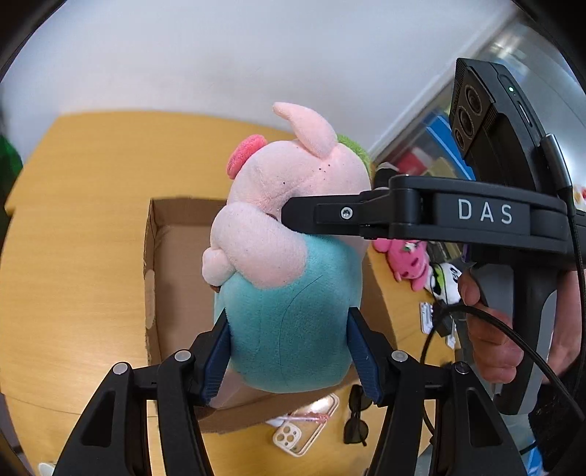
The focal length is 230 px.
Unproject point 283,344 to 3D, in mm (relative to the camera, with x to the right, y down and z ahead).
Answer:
(-4, 46, 99)

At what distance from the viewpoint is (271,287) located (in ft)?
0.33

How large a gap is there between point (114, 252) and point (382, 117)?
1.06m

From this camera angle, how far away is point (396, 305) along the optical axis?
0.60 meters

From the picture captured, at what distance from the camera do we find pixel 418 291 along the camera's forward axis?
695 millimetres

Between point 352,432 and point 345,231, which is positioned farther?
point 352,432

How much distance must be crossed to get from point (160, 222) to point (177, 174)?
0.16 metres

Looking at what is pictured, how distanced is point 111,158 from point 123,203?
0.16 metres

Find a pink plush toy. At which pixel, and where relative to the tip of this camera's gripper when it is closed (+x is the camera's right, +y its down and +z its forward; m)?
(407, 260), offset (0.352, 0.005, 0.495)

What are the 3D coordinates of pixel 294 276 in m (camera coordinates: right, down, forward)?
(0.001, 0.013, 0.100)

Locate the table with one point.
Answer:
[81, 256]

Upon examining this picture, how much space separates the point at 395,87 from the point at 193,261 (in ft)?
3.10

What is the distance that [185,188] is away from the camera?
0.46 metres

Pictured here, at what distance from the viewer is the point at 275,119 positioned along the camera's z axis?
2.402 feet

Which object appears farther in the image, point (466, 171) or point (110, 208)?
point (466, 171)

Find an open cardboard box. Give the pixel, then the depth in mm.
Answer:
(172, 256), 365 mm

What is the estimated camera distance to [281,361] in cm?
9.9

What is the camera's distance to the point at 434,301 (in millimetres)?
696

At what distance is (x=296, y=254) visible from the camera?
0.328ft

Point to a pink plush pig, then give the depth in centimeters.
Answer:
(263, 251), 9.7 centimeters

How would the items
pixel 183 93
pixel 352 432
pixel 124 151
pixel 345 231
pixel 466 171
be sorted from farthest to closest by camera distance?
1. pixel 466 171
2. pixel 183 93
3. pixel 124 151
4. pixel 352 432
5. pixel 345 231

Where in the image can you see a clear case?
[304,428]
